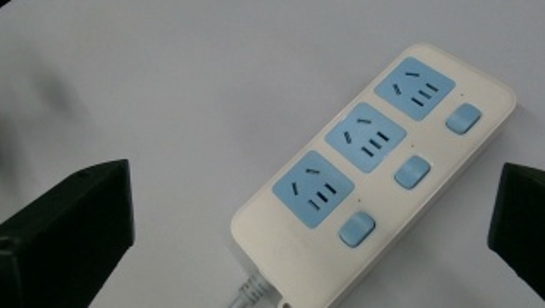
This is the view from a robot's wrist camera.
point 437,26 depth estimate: 26.3 centimetres
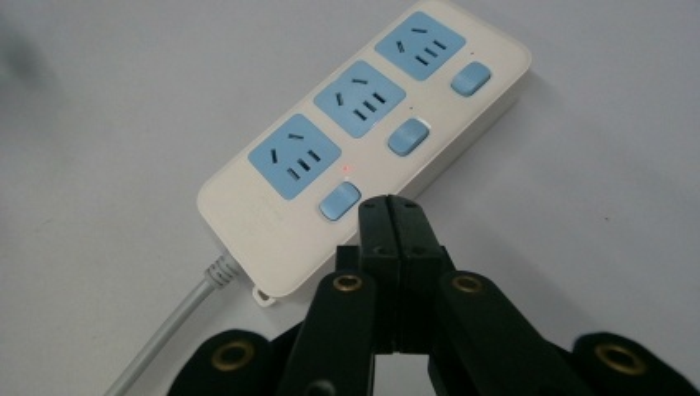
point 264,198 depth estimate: 16.3 centimetres
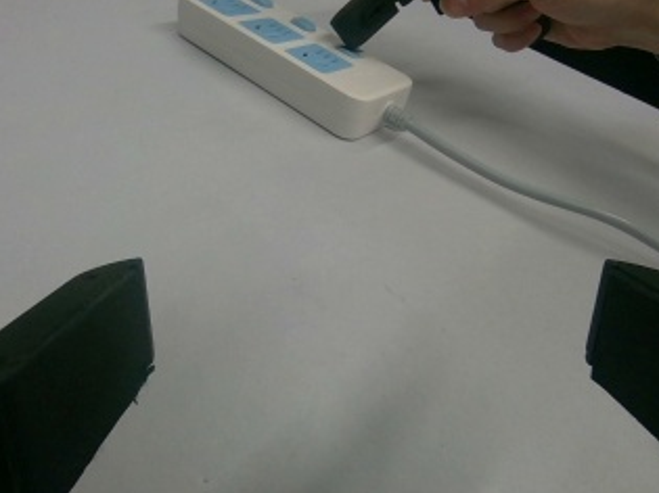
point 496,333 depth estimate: 20.2 centimetres
